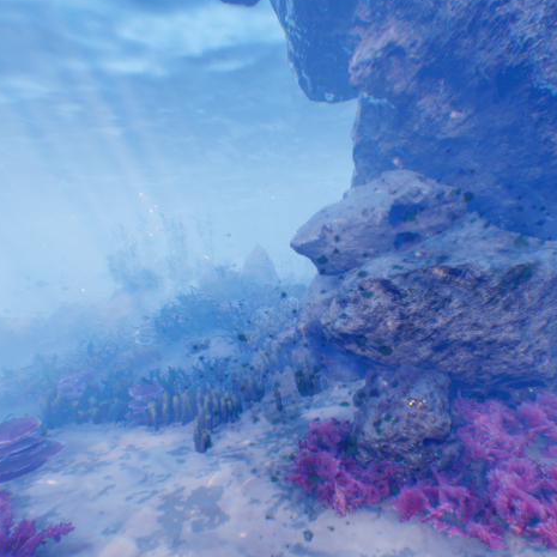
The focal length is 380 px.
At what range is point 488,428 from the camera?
239 inches

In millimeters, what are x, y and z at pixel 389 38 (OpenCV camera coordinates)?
(2412, -5073, 8504)

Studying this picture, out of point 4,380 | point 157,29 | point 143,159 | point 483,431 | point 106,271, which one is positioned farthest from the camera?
point 106,271

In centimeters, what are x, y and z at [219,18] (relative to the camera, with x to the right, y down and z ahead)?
(-215, -971, 1543)

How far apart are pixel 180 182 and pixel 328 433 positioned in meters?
40.9

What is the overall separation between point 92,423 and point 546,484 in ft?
31.8

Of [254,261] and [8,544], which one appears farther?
[254,261]

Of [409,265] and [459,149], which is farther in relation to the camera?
[459,149]

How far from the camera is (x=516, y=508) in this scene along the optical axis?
493cm

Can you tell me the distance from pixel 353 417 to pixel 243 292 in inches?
453

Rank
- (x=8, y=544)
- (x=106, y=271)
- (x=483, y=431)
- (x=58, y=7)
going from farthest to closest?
(x=106, y=271), (x=58, y=7), (x=483, y=431), (x=8, y=544)

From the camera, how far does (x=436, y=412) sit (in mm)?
5812

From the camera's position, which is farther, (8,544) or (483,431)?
(483,431)

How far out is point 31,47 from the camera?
54.1 feet

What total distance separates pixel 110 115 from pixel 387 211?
20.8m

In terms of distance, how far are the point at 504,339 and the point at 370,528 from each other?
3.90 m

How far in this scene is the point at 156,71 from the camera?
750 inches

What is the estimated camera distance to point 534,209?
9088 millimetres

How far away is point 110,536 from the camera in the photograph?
538 cm

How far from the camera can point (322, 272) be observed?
9.67 meters

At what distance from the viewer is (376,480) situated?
5.81m

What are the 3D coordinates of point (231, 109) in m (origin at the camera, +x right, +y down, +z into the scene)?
(-2.74, -10.11, 24.32)

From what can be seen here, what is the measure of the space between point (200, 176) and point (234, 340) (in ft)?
102
